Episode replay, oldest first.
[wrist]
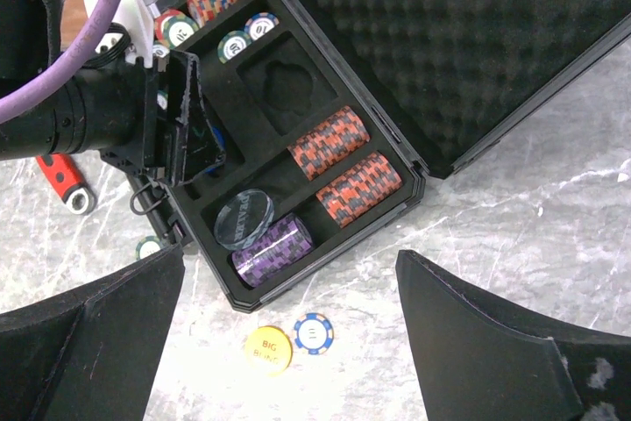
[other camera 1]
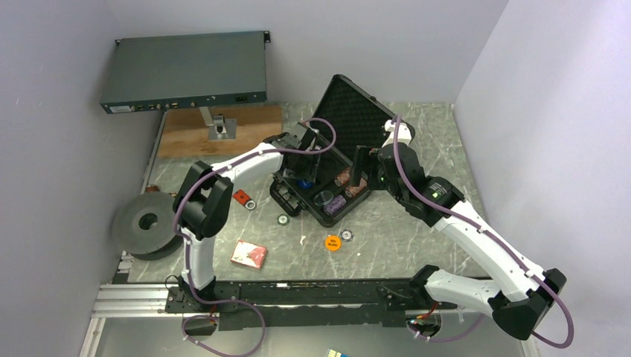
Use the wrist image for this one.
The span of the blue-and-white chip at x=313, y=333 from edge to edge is 3.8 centimetres.
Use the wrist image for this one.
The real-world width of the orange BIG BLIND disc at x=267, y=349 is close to 5.0 centimetres.
